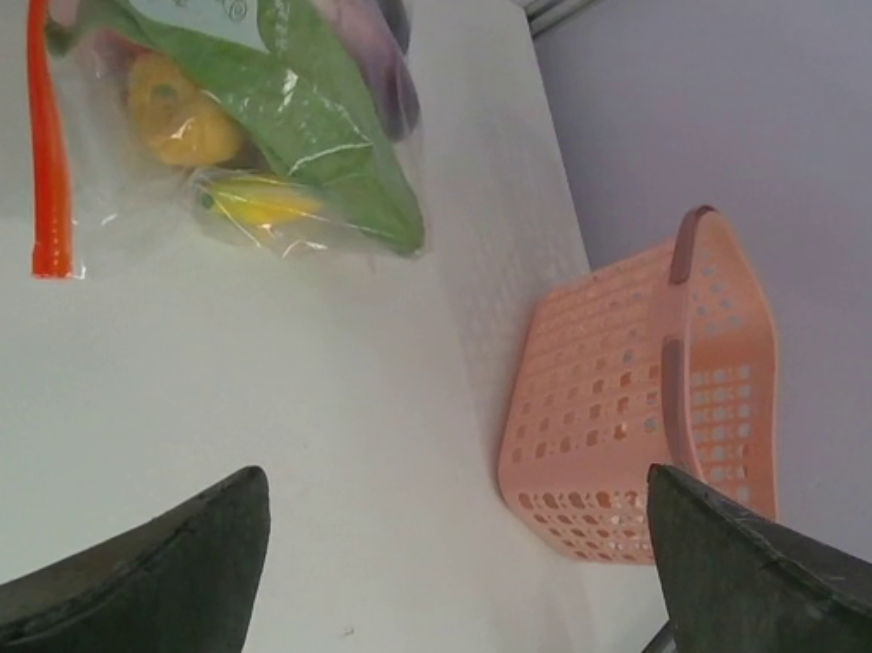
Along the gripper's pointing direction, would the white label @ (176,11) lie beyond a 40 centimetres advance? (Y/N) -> N
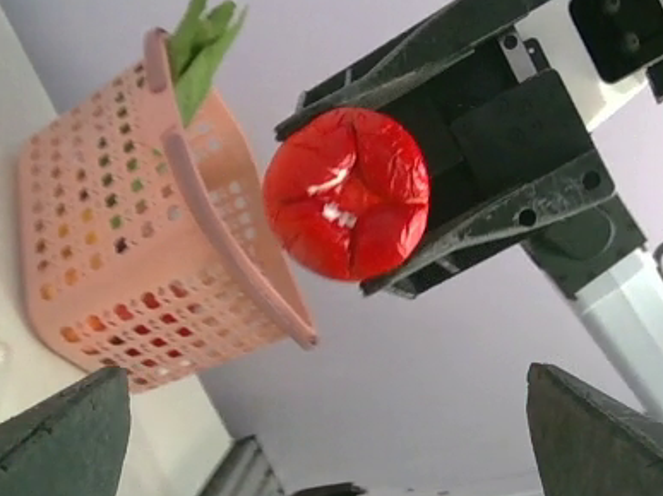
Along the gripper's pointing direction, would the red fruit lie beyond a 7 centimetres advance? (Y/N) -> Y
